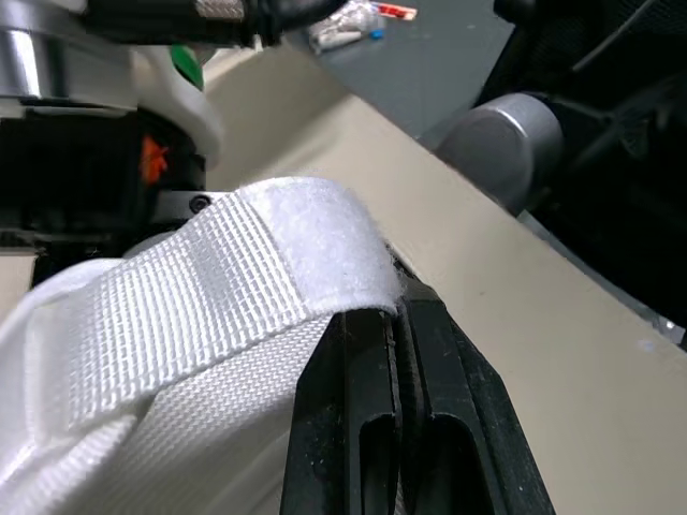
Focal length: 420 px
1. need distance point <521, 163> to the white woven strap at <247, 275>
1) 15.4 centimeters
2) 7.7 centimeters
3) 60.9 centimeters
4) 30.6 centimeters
4) 30.6 centimeters
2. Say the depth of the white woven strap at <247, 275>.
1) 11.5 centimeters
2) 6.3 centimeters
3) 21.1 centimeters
2) 6.3 centimeters
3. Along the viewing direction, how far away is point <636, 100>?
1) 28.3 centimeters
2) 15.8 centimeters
1) 28.3 centimeters
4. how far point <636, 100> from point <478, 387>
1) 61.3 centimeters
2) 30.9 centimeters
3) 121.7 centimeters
2) 30.9 centimeters
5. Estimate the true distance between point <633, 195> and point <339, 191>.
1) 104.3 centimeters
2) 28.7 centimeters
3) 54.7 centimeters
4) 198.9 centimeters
2) 28.7 centimeters
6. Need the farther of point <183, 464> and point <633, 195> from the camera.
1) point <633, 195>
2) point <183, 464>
1) point <633, 195>
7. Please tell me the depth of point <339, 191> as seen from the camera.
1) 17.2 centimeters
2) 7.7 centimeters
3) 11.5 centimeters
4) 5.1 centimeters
2) 7.7 centimeters
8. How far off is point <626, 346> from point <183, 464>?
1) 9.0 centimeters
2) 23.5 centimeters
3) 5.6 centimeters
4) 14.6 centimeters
4) 14.6 centimeters
